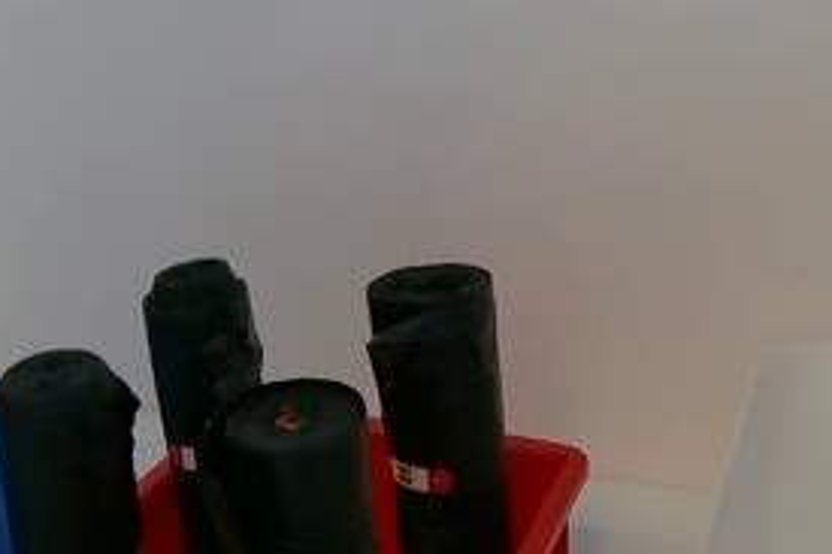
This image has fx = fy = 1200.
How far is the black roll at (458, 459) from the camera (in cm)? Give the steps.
Actual size ≈ 4.1 cm
Edges: (393, 464), (502, 456)
Size in pixels = √((502 − 393)² + (464 − 456)²) = 109 px
Depth = focal length × actual size ÷ size in pixels = 1200 × 4.1 ÷ 109 = 45.1 cm
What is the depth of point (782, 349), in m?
0.492
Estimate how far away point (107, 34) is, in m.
0.605
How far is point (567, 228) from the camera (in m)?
0.575
